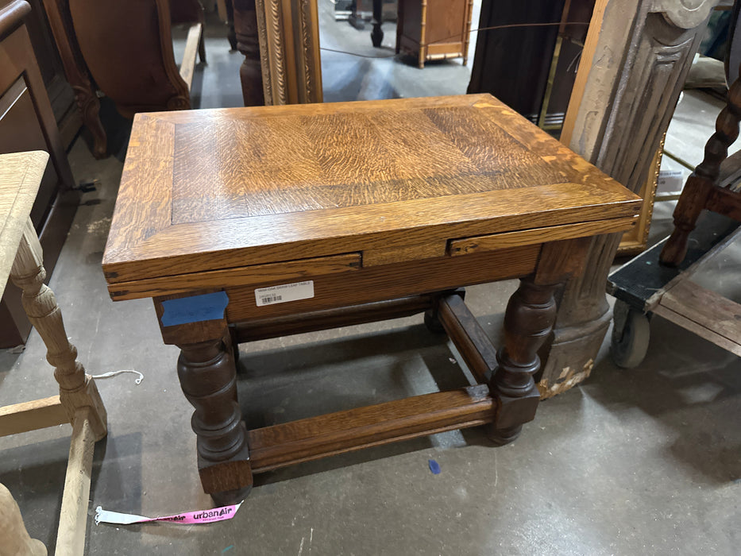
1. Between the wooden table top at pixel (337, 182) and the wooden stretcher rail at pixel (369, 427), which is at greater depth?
The wooden stretcher rail.
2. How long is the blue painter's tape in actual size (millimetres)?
97 mm.
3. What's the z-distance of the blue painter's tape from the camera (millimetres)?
1002 mm.
